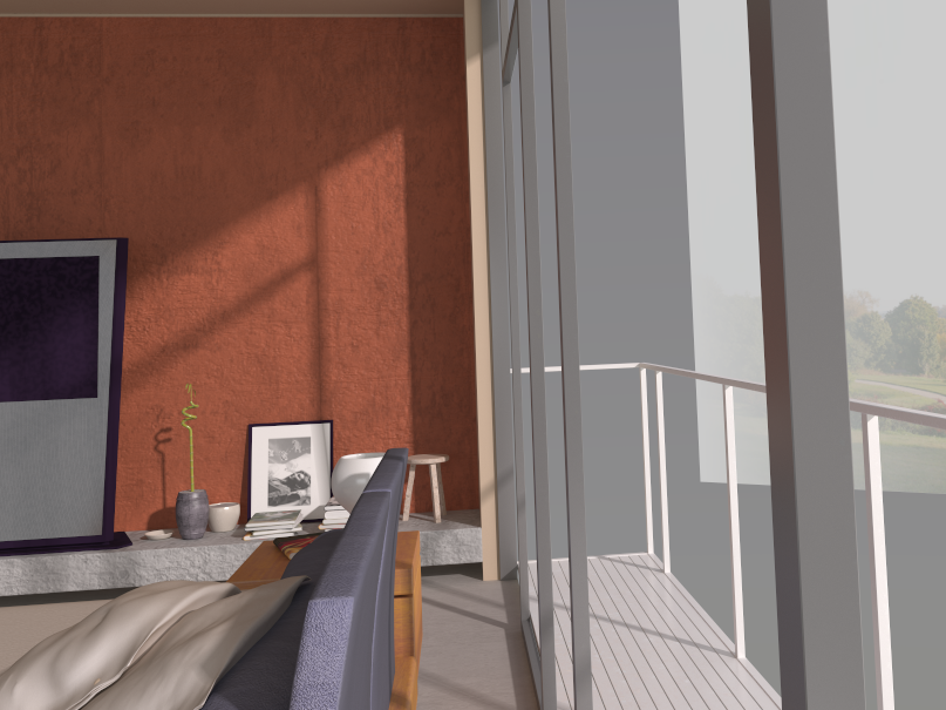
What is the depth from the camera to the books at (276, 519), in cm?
548.3
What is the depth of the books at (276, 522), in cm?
547.7
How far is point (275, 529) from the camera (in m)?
5.480
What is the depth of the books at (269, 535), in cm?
547.8
